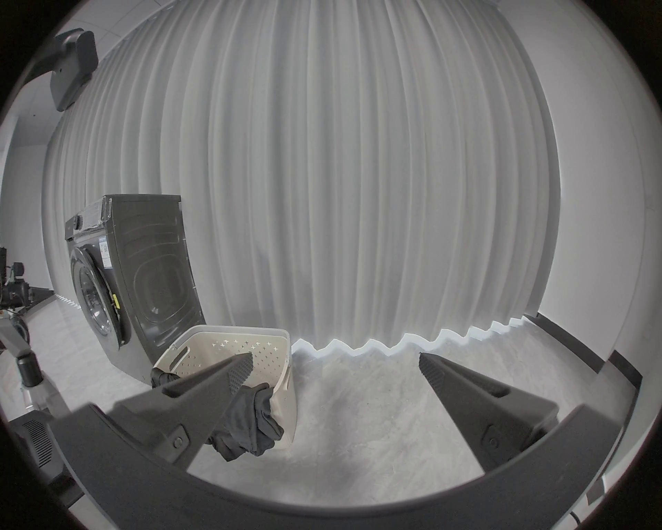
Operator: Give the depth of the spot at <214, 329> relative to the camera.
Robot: 543 millimetres
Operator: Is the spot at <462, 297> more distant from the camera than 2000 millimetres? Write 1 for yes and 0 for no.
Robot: 0
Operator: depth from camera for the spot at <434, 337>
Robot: 889 millimetres
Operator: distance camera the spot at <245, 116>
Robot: 615 millimetres
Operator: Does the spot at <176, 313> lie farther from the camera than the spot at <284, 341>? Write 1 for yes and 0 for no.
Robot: 1
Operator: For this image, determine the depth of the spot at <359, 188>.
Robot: 683 millimetres
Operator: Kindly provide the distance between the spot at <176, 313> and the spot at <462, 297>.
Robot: 1450 millimetres
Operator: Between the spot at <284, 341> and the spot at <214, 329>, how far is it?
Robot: 260 millimetres
